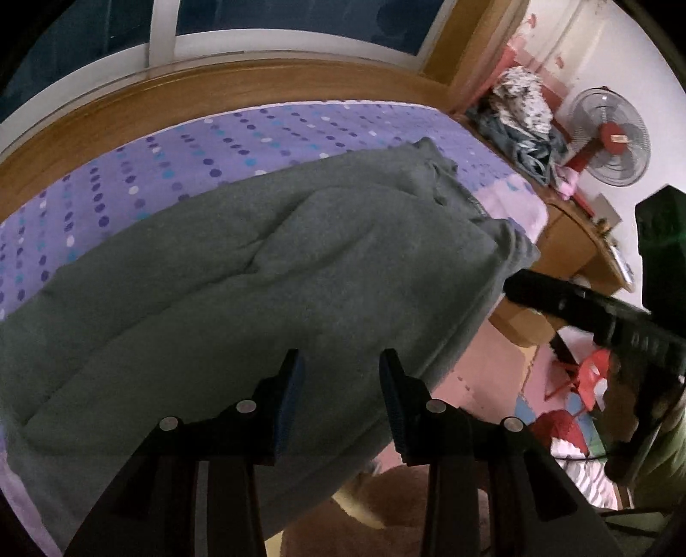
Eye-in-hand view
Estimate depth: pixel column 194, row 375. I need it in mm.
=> 121 mm
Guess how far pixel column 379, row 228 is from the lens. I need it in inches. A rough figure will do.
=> 8 in
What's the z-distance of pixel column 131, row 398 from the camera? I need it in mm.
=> 102 mm
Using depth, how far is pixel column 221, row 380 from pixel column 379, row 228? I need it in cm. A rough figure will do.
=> 15 cm
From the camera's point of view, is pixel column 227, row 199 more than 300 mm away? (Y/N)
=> N
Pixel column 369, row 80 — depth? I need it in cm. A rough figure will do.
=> 41 cm
